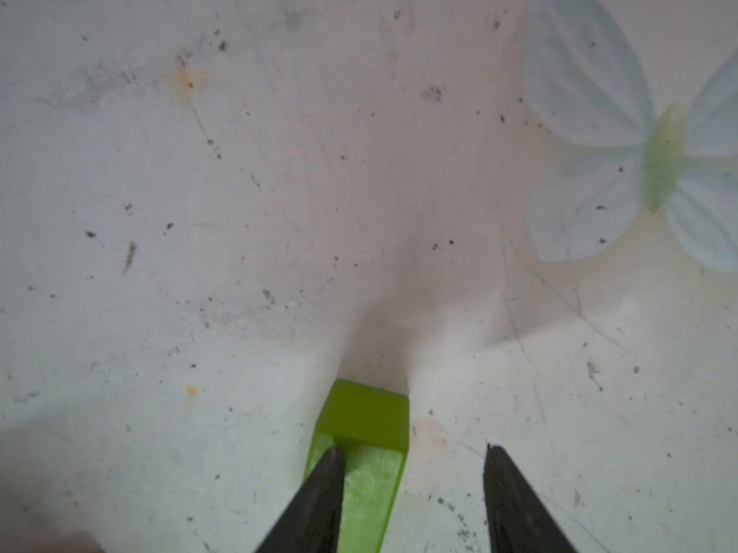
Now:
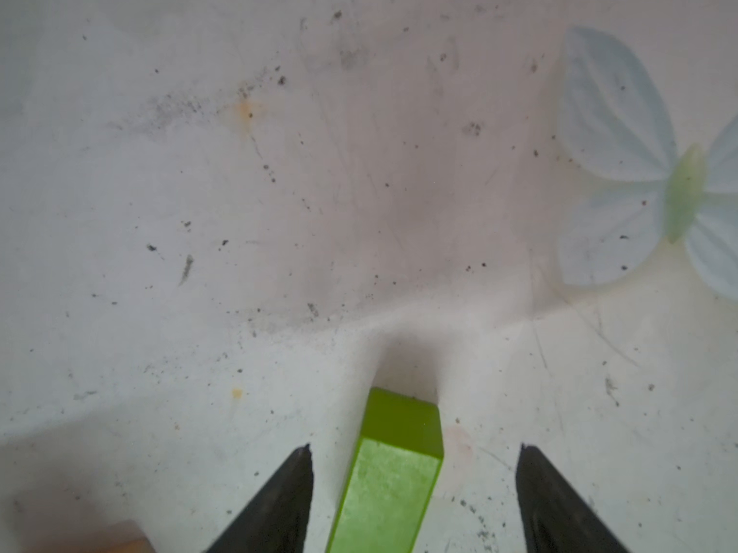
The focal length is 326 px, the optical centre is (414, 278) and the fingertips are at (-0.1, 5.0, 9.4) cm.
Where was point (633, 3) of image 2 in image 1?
out of view
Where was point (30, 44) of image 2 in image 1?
out of view
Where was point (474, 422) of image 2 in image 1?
[448, 413]
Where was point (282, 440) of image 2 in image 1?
[244, 440]
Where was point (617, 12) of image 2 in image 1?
out of view
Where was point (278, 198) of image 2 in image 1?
[225, 175]
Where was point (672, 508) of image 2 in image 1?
[663, 499]
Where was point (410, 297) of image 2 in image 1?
[374, 280]
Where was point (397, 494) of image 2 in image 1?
[358, 493]
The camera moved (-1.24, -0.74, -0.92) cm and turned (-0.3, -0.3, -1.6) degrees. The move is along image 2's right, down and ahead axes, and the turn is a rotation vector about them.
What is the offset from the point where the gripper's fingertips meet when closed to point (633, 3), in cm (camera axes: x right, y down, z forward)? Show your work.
Same point in image 1: out of view, so can't triangulate
Depth by eye ≈ 10.9 cm
Right of the camera ≈ 7.3 cm
Down from the camera ≈ -8.6 cm
Offset = (right, down, depth) - fingertips = (7.3, -8.6, 10.9) - (-0.1, 5.0, 9.4) = (7.4, -13.6, 1.5) cm
Between the fingers? no
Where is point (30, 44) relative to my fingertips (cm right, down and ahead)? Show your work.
Same point in image 1: out of view, so can't triangulate
Depth by eye ≈ 11.0 cm
Right of the camera ≈ -12.9 cm
Down from the camera ≈ -7.5 cm
Offset = (right, down, depth) - fingertips = (-12.9, -7.5, 11.0) - (-0.1, 5.0, 9.4) = (-12.8, -12.5, 1.6) cm
Between the fingers? no
